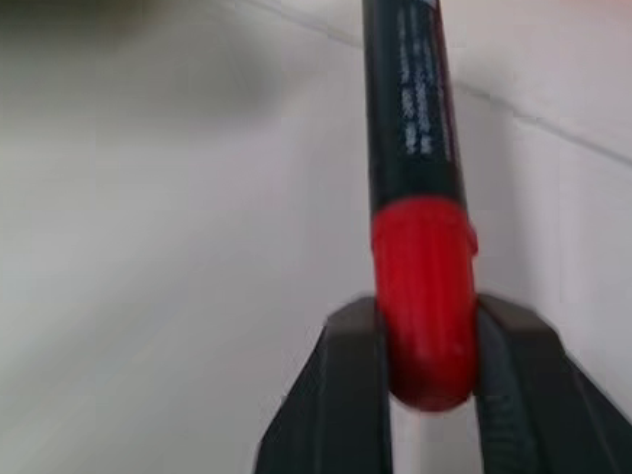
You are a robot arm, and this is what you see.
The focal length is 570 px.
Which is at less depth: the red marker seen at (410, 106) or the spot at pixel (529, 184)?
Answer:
The red marker seen at (410, 106)
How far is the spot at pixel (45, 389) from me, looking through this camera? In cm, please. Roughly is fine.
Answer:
12 centimetres
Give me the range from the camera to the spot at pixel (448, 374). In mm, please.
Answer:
82 millimetres
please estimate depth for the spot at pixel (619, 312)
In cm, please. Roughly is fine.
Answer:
14 centimetres
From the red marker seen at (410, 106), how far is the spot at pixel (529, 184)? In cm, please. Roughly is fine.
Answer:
8 centimetres
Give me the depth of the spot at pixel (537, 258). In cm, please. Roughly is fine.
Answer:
15 centimetres
